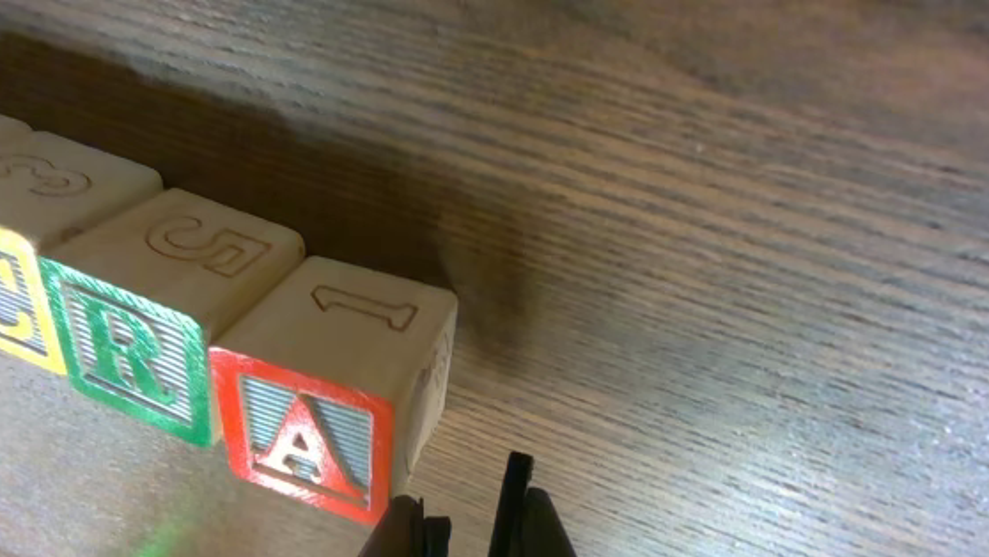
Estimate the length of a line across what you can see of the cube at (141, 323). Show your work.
True size: about 4.0 cm
Edges: (105, 401), (200, 196)
Size in the image = sqrt((200 - 105)^2 + (401 - 196)^2) = 226 px
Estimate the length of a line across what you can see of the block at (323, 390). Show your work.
True size: about 4.0 cm
Edges: (293, 495), (358, 268)
Size in the image = sqrt((358 - 293)^2 + (495 - 268)^2) = 236 px
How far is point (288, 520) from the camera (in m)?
0.16
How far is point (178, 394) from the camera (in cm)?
9.4
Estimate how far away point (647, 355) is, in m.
0.10
